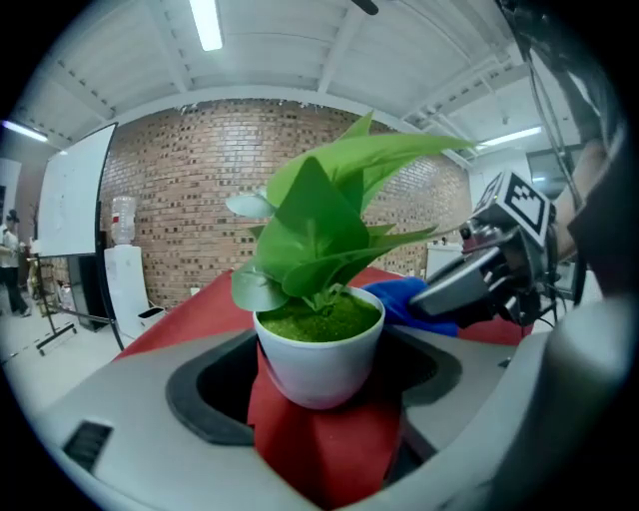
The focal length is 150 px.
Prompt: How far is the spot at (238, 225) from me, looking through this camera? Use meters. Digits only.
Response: 1.54

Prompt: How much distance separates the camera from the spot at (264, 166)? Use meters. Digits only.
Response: 1.56

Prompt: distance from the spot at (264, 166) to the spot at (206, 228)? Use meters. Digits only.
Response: 0.97

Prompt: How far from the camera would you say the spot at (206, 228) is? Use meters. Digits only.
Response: 1.44

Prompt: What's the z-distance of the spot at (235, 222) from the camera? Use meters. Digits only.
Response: 1.53

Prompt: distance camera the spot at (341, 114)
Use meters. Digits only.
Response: 1.78

